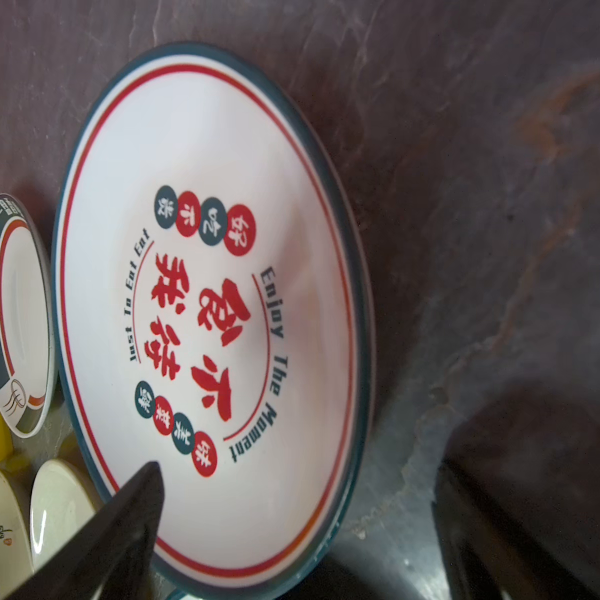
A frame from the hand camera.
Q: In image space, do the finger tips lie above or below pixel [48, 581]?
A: above
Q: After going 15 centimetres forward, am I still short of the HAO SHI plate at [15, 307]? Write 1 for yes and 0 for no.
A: 1
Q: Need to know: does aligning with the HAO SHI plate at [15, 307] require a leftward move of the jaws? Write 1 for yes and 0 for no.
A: 1
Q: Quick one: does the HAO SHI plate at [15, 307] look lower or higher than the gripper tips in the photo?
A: higher
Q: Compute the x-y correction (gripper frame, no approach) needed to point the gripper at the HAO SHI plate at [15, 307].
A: 24.6 centimetres to the left and 6.0 centimetres down
